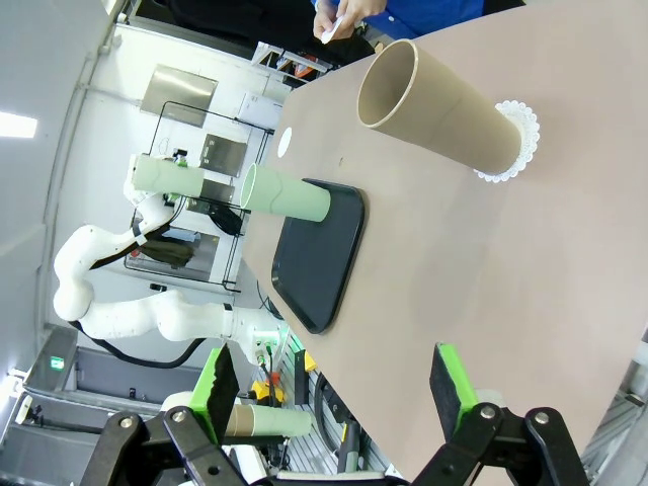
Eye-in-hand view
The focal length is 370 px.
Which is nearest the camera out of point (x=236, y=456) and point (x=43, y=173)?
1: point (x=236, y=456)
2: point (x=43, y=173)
1
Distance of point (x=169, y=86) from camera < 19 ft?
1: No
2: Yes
2
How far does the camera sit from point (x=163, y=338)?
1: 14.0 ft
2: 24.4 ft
1
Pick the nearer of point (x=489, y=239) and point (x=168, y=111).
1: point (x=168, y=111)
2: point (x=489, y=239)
2
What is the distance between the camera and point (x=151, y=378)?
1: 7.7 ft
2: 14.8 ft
2
